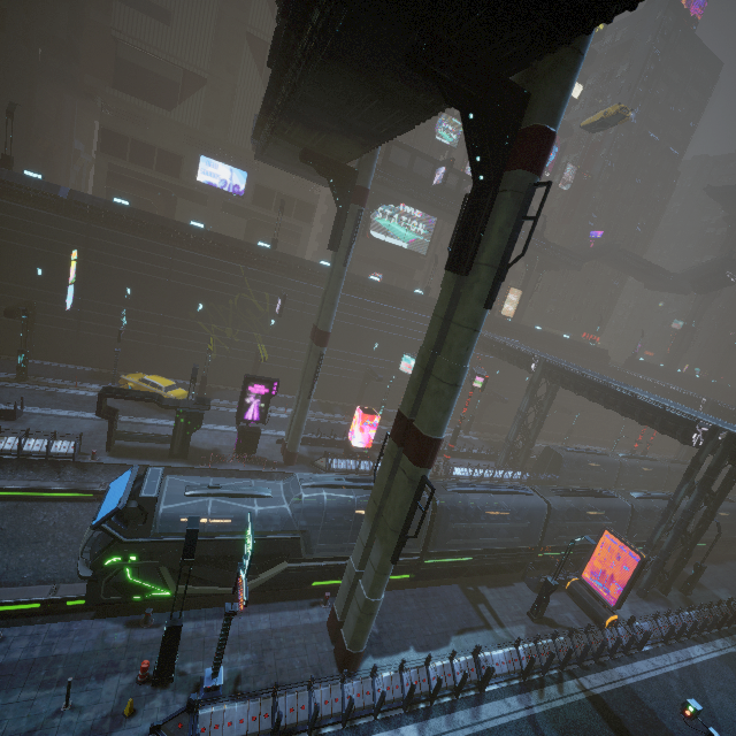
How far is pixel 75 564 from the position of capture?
53.2 ft

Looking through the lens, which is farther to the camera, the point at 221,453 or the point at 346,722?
the point at 221,453

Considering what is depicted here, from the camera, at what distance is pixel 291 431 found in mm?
26172

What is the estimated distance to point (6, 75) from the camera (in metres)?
35.0

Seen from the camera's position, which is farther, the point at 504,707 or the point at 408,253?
the point at 408,253

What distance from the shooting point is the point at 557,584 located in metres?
18.7

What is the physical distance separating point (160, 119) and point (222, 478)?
4016 cm

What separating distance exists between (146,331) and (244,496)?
24.6 metres

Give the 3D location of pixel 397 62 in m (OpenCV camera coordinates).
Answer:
(0.82, -8.58, 10.34)

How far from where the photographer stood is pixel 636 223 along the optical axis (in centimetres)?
6184

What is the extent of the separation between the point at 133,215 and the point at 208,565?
2889 centimetres

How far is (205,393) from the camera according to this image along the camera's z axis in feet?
105

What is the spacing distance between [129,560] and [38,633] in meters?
3.41

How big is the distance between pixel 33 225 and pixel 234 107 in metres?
25.7

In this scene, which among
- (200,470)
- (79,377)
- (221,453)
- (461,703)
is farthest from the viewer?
(79,377)

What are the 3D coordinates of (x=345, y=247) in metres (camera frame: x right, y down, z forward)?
(-1.38, -7.42, 22.72)

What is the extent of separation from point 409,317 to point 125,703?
3638 centimetres

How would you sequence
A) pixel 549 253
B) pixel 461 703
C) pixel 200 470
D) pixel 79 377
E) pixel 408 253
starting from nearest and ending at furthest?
pixel 461 703 < pixel 200 470 < pixel 79 377 < pixel 549 253 < pixel 408 253

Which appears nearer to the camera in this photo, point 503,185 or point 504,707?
point 503,185

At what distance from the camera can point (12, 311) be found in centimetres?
2623

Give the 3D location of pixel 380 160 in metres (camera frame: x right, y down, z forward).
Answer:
(1.52, -26.19, 46.44)

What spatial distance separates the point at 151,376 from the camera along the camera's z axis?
29.0 m

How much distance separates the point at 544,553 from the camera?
73.9ft
